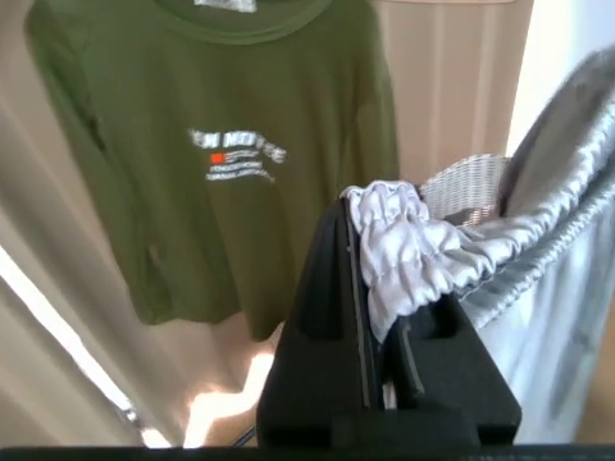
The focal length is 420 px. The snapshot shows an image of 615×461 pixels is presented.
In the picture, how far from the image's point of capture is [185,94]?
49.5 cm

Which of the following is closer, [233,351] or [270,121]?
[270,121]

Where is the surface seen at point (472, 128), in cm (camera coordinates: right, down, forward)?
(49.1, -30.6, 123.1)

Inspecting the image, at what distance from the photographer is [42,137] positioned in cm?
61.8

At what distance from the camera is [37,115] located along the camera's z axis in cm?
60.0

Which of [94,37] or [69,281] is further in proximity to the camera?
[69,281]

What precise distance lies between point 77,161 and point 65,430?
0.566 metres

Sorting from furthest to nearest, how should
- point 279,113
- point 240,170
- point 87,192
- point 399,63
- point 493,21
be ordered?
1. point 493,21
2. point 399,63
3. point 87,192
4. point 240,170
5. point 279,113

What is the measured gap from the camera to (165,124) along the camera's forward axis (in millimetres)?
532

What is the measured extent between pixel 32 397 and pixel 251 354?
45.8cm

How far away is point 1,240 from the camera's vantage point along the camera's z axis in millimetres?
594

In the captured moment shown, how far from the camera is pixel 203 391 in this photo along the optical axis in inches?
41.40

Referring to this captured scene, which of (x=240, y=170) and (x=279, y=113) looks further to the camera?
(x=240, y=170)

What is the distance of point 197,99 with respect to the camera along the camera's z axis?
493 mm

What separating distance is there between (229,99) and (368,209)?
0.419 m

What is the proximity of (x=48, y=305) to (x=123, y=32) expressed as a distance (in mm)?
443

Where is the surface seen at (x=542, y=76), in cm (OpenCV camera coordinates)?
(71.7, -47.3, 124.0)

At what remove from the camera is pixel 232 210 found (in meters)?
0.583

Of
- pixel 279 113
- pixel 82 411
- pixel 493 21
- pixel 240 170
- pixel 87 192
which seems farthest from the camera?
pixel 493 21

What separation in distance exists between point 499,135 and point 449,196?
468 millimetres

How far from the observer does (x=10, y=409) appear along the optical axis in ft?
2.541

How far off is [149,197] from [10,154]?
18.7cm

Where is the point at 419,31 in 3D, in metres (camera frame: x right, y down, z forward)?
(0.249, -0.445, 0.921)
